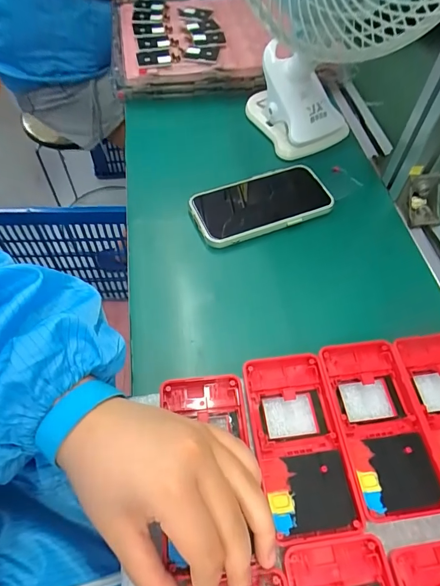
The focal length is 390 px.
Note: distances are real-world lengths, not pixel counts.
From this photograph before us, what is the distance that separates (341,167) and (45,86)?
624 mm

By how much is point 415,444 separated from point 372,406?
0.037 m

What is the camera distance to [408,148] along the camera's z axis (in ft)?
1.361

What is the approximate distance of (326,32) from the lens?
384 millimetres

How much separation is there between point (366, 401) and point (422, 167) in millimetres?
262

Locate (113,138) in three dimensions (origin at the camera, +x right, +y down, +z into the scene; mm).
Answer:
(-258, -375, 936)

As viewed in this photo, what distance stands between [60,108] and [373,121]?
632 millimetres

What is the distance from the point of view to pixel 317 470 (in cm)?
26.5

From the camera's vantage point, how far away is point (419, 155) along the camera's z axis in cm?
39.8

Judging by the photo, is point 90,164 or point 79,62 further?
point 90,164

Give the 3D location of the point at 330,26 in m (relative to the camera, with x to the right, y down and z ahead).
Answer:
(0.108, -0.261, 0.377)

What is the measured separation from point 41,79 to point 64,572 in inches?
32.25

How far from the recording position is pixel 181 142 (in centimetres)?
67.1

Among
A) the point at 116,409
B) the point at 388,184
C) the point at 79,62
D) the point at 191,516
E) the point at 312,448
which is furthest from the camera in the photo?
the point at 79,62

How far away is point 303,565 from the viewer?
0.775ft

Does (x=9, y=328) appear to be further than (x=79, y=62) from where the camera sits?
No

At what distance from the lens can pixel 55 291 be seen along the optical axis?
29.9cm

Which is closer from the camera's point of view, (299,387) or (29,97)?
(299,387)

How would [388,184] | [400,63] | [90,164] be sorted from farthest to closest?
[90,164], [400,63], [388,184]

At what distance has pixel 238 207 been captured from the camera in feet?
1.997

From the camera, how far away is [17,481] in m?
0.340

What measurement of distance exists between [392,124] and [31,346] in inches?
23.52

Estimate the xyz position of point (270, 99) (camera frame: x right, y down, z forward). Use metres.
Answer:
(0.066, -0.252, 0.502)
